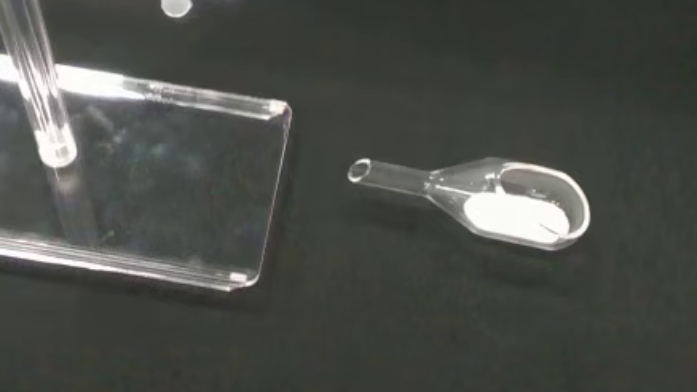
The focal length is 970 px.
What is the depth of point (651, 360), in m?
0.406
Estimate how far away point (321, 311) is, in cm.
40.8
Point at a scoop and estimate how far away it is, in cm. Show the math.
Location: (522, 204)
Opposite edges: (351, 168), (588, 218)
Apparent size = sqrt((588 - 351)^2 + (218 - 168)^2) = 242 px
True size ≈ 10.6 cm
Distance from the camera = focal length * true size / apparent size = 970 * 10.6 / 242 = 42.5 cm
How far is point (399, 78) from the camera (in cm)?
47.9
